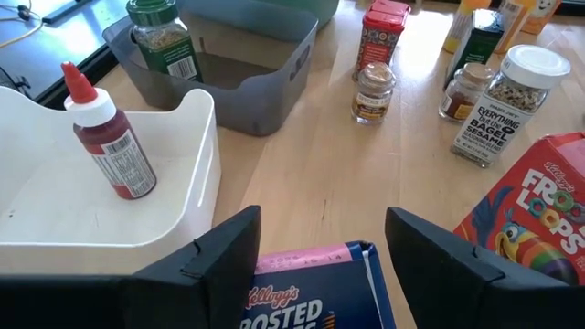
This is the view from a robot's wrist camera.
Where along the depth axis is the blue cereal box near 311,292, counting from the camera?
Approximately 9.7 cm.
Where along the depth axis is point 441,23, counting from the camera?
Approximately 50.7 cm.
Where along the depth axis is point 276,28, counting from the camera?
Approximately 39.4 cm.
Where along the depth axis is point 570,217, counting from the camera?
Approximately 14.8 cm.
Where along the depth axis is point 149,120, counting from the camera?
Approximately 26.0 cm.
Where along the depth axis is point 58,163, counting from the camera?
Approximately 28.7 cm.
